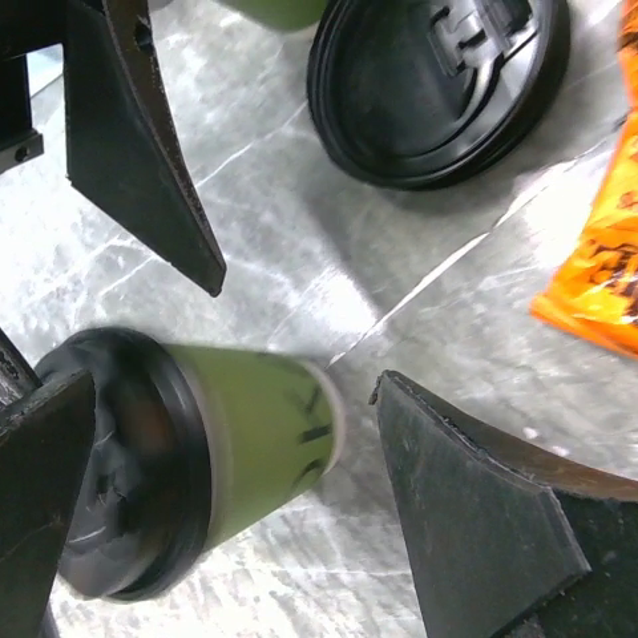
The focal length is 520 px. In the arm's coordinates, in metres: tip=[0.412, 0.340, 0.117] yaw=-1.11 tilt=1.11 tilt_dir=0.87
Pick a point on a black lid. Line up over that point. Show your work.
Black lid: at (425, 89)
Where the gripper would land: (389, 374)
Gap right in the picture ≈ 0.031 m
Gap up in the picture ≈ 0.107 m
Picture right, in the arm's axes = (cos(yaw), sin(yaw)) = (cos(-1.11), sin(-1.11)) = (0.445, -0.896)
Picture up, in the arm's axes = (-sin(yaw), cos(yaw)) = (0.896, 0.445)
Move = gap right × picture right + gap up × picture up = 0.031 × (0.445, -0.896) + 0.107 × (0.896, 0.445) = (0.110, 0.020) m
New position = tip + move = (0.412, 0.340) + (0.110, 0.020) = (0.522, 0.360) m
Length of the move = √(0.110² + 0.020²) = 0.112 m
Lined up before moving (within 0.02 m)? 0.112 ≥ 0.02, so no
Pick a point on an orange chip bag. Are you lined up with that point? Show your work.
Orange chip bag: at (606, 295)
Where the gripper would land: (389, 374)
Gap right in the picture ≈ 0.082 m
Gap up in the picture ≈ 0.026 m
Picture right, in the arm's axes = (cos(yaw), sin(yaw)) = (cos(-1.11), sin(-1.11)) = (0.445, -0.896)
Picture up, in the arm's axes = (-sin(yaw), cos(yaw)) = (0.896, 0.445)
Move = gap right × picture right + gap up × picture up = 0.082 × (0.445, -0.896) + 0.026 × (0.896, 0.445) = (0.060, -0.062) m
New position = tip + move = (0.412, 0.340) + (0.060, -0.062) = (0.472, 0.278) m
Length of the move = √(0.060² + (-0.062)²) = 0.086 m
Lined up (within 0.02 m)? 0.086 ≥ 0.02, so no
